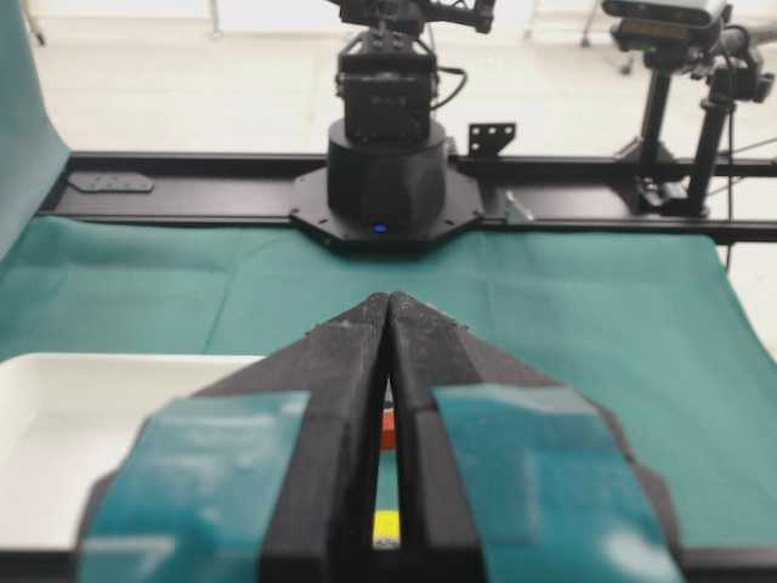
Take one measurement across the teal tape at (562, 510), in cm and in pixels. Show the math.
Real span ≈ 1.8 cm
Edge pixels: (472, 510), (628, 465)
Span in the image = √((628 - 472)² + (510 - 465)²) = 162 px
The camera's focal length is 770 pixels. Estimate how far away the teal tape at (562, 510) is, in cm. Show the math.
Distance = focal length · real span / span in the image = 770 · 1.8 / 162 = 8.6 cm
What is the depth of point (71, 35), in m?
4.288
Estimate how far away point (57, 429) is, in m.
0.561
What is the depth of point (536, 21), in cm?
413.4
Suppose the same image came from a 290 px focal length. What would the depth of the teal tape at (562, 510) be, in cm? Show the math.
Distance = focal length · real span / span in the image = 290 · 1.8 / 162 = 3.2 cm
